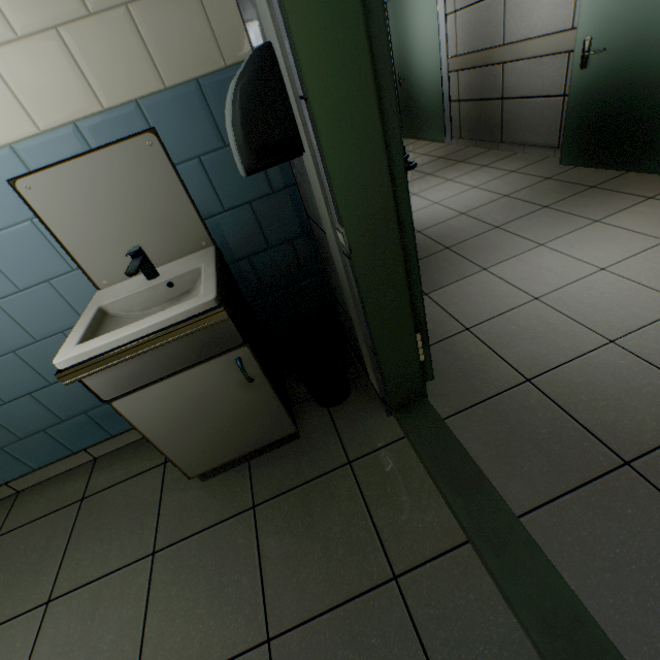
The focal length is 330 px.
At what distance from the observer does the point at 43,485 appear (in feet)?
6.81

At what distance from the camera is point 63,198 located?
4.52ft

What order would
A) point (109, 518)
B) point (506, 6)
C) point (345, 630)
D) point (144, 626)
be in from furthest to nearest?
point (506, 6)
point (109, 518)
point (144, 626)
point (345, 630)

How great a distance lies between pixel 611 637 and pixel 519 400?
862 mm

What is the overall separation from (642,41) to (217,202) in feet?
11.5

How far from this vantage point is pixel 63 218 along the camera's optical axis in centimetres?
141

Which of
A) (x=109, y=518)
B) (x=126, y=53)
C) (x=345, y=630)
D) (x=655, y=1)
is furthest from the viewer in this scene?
(x=655, y=1)

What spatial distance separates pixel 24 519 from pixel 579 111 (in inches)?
211

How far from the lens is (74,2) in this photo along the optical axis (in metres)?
1.12

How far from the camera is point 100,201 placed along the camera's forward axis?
1.42m

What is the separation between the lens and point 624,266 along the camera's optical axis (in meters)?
2.13

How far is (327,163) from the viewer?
1001 millimetres

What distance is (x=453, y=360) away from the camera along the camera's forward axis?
1927 millimetres

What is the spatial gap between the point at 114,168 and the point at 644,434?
244 cm

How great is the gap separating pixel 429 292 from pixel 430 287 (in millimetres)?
69

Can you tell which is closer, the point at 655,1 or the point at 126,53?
the point at 126,53

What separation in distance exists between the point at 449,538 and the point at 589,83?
155 inches

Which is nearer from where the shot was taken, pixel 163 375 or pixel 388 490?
pixel 163 375

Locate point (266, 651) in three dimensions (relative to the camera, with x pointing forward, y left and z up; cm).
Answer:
(116, 22, -113)

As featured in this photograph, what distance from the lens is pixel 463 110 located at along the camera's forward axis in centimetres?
490

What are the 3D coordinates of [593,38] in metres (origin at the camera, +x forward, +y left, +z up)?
(2.80, -2.23, 2.47)

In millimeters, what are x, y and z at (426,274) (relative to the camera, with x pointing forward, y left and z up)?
(2693, -787, 450)
